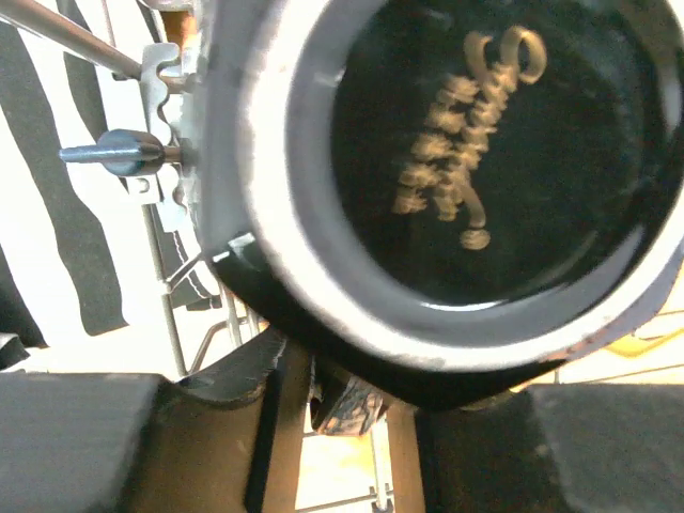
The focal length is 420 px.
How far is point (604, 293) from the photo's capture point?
7.0 centimetres

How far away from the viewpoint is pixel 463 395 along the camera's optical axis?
0.223ft

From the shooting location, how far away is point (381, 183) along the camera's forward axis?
6.7 centimetres

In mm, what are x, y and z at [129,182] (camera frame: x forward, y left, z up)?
(111, 59, 21)

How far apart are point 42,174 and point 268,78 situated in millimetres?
159

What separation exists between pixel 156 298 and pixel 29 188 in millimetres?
69

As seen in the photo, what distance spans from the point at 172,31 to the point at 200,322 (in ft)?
0.390

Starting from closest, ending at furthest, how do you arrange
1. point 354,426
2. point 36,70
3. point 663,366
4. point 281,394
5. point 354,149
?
point 354,149 < point 281,394 < point 354,426 < point 36,70 < point 663,366

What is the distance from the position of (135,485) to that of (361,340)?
3.9 centimetres

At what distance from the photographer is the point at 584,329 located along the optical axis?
0.071 meters

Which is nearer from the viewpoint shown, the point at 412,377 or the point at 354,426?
the point at 412,377

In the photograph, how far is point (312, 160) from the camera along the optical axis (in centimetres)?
6.4

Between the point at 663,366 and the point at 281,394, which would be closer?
the point at 281,394

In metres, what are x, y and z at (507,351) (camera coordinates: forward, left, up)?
(0.070, -0.027, -0.015)

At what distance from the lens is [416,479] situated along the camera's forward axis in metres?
0.073

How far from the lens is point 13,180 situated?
16.9 cm

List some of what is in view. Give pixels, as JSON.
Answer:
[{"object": "black mug", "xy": [470, 160]}]

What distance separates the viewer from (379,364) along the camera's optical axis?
0.070m
